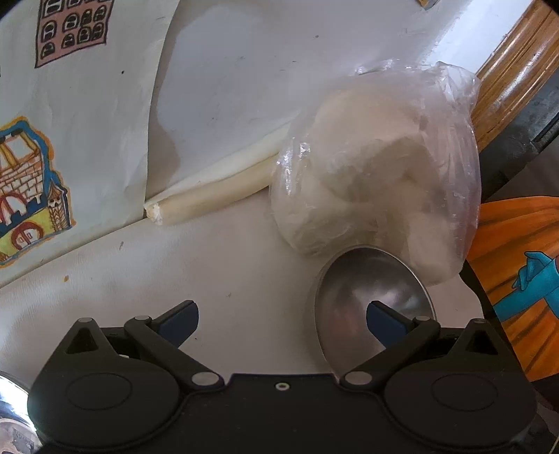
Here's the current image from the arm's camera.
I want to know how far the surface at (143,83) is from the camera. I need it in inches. Depth: 4.2 in.
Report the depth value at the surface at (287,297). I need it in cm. The surface at (287,297) sits about 21.0 cm away.
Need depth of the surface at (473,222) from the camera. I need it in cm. Roughly 16.1 cm from the viewpoint.
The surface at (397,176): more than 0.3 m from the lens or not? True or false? False
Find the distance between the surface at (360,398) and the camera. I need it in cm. About 5.2 cm from the camera.
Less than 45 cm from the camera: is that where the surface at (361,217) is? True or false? True
